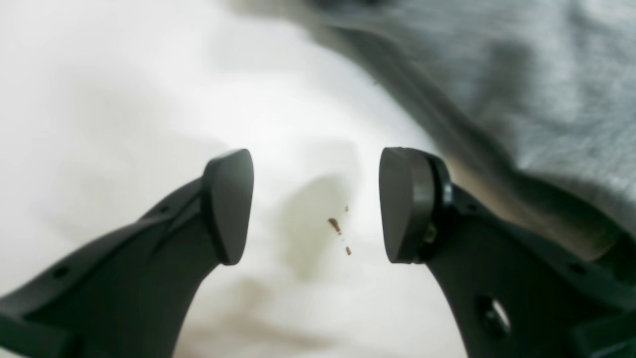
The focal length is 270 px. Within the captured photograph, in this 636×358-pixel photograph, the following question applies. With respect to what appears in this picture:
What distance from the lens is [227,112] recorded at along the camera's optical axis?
16.1 centimetres

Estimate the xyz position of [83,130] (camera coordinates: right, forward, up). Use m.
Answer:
(-0.168, 0.187, 0.036)

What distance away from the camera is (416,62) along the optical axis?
134 millimetres

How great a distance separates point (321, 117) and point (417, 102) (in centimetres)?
5.2

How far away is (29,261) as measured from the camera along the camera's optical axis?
0.218m

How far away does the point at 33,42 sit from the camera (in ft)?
0.612

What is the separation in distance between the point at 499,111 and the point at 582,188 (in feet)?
0.175

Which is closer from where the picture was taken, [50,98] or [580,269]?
[580,269]

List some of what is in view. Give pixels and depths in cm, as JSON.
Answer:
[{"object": "T-shirt", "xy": [547, 75], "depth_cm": 12.2}]

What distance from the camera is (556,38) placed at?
119 millimetres

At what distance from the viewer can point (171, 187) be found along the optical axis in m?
0.177

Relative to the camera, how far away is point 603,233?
0.432ft

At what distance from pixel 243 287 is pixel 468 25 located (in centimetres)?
19.1

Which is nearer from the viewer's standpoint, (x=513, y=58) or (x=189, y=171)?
(x=513, y=58)

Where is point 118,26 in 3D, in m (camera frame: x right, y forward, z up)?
(-0.130, 0.168, 0.098)

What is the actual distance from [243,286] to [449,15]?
189 millimetres

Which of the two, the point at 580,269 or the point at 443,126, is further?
the point at 443,126

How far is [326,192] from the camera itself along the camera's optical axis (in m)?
0.153
